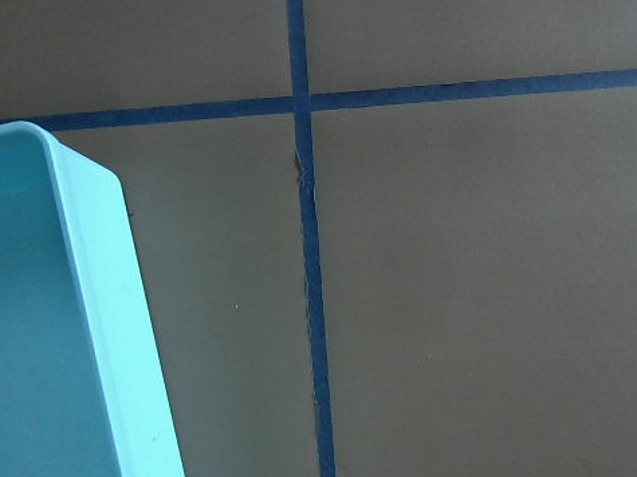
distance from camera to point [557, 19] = 37.4 centimetres
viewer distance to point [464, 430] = 37.8 centimetres
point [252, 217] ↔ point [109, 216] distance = 8.3 centimetres
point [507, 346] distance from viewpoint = 37.6 centimetres
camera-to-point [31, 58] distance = 39.6 centimetres
